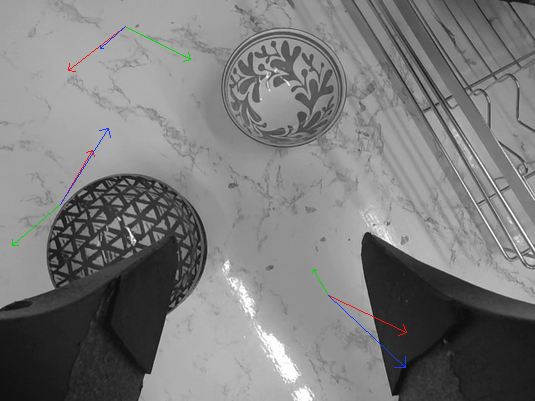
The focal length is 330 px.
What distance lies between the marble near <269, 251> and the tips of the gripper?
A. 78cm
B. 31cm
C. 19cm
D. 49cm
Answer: C. 19cm
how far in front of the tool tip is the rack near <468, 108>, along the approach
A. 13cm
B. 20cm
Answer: A. 13cm
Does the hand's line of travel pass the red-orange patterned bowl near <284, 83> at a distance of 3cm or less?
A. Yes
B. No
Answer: B. No
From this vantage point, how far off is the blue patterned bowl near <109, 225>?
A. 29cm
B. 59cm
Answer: A. 29cm
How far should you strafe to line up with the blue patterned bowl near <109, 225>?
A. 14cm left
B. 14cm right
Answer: A. 14cm left
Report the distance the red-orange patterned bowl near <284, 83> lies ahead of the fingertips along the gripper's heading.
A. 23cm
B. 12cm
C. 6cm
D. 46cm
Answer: A. 23cm
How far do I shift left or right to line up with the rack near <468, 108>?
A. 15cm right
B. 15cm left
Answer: A. 15cm right
